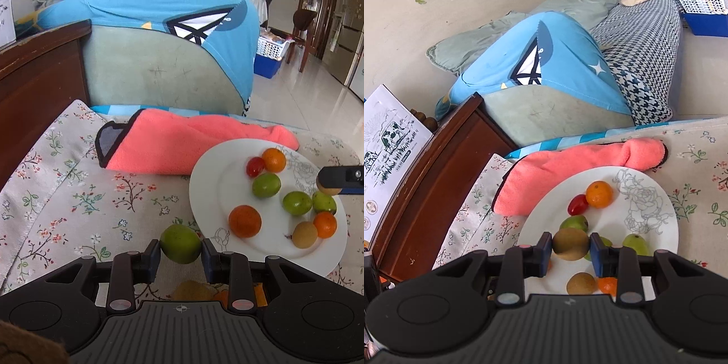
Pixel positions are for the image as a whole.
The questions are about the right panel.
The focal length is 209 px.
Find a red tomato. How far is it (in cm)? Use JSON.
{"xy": [578, 203], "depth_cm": 25.3}
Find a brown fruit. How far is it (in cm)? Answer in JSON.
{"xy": [571, 244], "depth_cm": 12.9}
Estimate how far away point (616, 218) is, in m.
0.232
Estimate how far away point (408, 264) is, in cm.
32.8
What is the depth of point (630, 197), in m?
0.233
